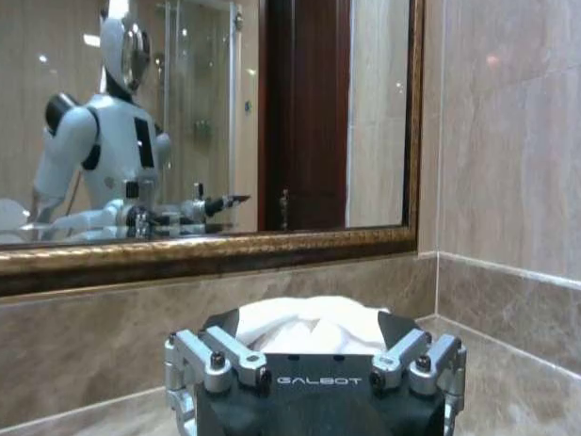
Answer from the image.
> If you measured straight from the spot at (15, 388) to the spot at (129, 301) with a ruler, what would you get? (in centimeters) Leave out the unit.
13.4
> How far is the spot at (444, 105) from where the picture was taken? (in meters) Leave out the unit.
0.698
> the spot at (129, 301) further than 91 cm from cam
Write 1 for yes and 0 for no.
0
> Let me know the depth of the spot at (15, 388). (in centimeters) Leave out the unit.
36.1
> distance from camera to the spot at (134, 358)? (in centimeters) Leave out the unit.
41.8
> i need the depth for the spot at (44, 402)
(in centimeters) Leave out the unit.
37.4
